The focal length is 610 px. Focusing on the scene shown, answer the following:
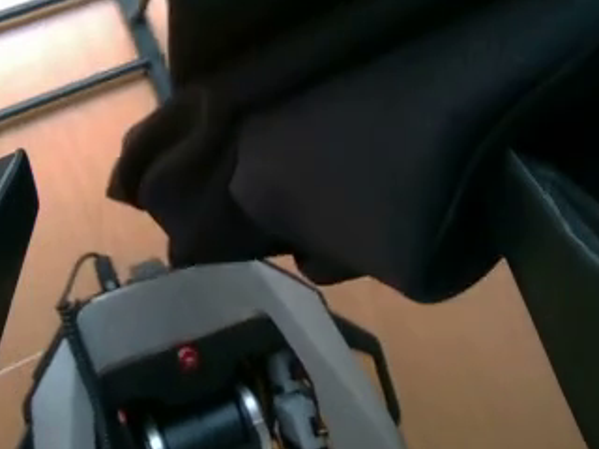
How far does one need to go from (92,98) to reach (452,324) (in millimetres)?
856

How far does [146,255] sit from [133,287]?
229mm

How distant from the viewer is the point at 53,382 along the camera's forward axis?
2.677ft

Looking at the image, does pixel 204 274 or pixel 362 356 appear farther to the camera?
pixel 362 356

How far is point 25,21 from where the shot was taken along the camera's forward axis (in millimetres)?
1009

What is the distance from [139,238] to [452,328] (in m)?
0.679

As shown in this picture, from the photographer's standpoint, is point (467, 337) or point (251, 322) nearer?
point (251, 322)

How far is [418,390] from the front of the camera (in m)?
1.289

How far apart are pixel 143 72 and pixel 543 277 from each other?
1.035 m

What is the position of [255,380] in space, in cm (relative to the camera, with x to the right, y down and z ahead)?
(-7.5, 25.4, 100.8)

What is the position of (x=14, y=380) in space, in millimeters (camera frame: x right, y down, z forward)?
(-473, 261, 972)

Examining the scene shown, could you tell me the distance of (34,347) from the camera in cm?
98.9

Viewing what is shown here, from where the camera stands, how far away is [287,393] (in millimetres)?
1042

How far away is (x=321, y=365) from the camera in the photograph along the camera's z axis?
3.146ft

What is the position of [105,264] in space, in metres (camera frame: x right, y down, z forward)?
(-0.287, 0.060, 0.881)

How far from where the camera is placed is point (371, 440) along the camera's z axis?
3.170 ft

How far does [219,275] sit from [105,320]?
0.178m

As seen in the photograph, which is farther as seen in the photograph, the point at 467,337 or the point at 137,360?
the point at 467,337

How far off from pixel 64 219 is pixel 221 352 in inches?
14.65

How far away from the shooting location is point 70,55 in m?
1.038

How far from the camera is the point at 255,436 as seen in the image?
0.958m
